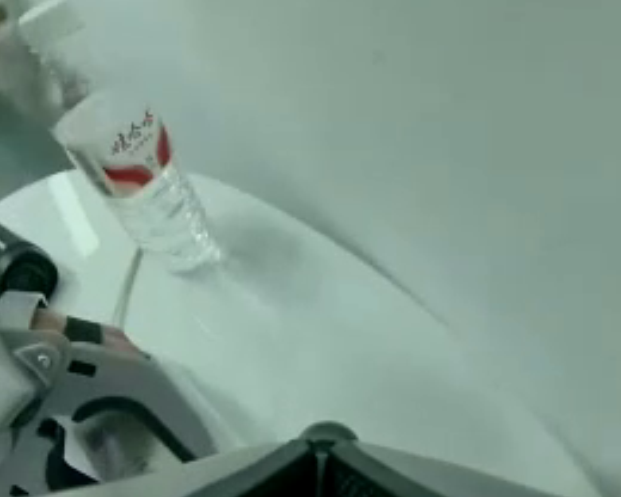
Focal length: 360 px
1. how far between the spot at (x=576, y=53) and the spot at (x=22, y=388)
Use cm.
23.2
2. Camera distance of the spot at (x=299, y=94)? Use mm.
248
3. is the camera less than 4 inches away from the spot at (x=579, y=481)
no
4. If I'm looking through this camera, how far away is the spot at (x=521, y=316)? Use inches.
7.5
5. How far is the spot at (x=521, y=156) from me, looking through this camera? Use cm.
14.0
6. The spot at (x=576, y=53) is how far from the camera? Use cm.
9.8
